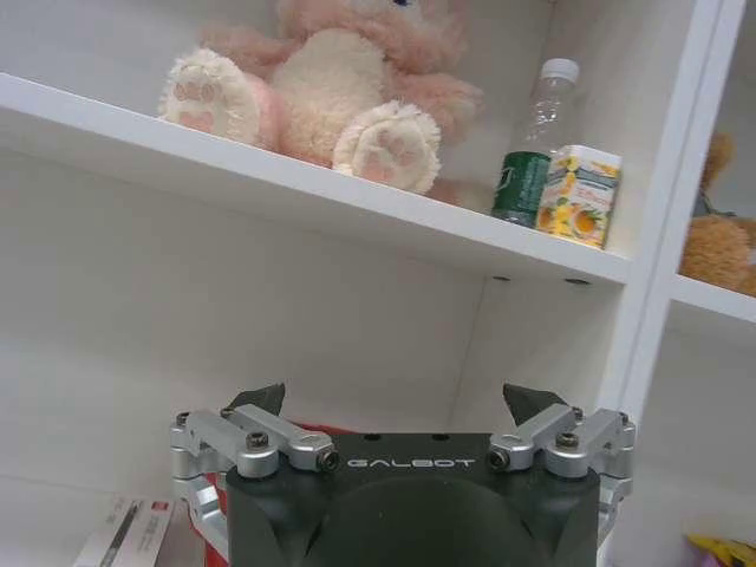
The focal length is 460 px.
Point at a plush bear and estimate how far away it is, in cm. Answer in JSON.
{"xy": [350, 95], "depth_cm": 37.5}
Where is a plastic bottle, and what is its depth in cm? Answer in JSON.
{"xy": [539, 136], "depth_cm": 40.3}
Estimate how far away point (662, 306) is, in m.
0.322
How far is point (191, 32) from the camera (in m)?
0.482
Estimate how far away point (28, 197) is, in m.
0.461
